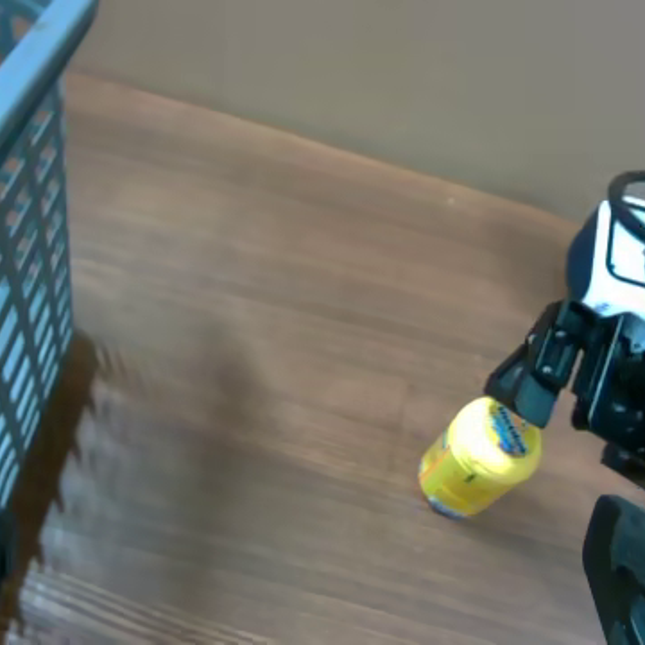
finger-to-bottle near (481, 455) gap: 29 cm
